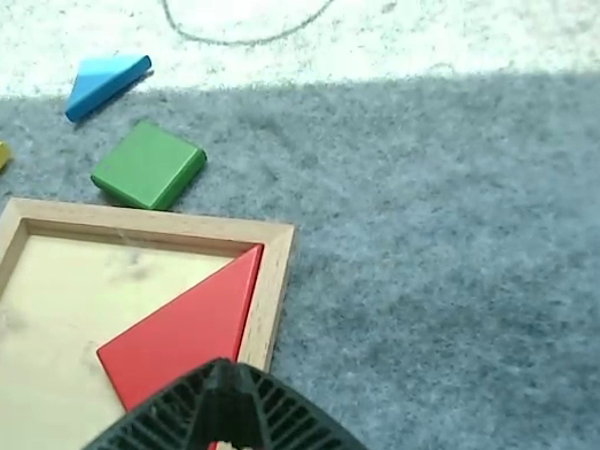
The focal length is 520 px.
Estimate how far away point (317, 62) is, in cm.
23.6
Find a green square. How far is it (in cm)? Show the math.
Pixel: (149, 164)
Endpoints: (118, 203), (175, 137)
Apparent span = √((175 − 118)² + (203 − 137)²) = 87 px
Real span ≈ 3.6 cm
Depth = focal length × real span ÷ apparent span = 520 × 3.6 ÷ 87 = 21.5 cm
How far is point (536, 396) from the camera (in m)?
0.16
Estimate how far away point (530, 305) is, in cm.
16.7
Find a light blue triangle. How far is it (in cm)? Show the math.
Pixel: (106, 84)
Endpoints: (65, 101), (132, 55)
Apparent span = √((132 − 65)² + (101 − 55)²) = 81 px
Real span ≈ 3.8 cm
Depth = focal length × real span ÷ apparent span = 520 × 3.8 ÷ 81 = 24.4 cm
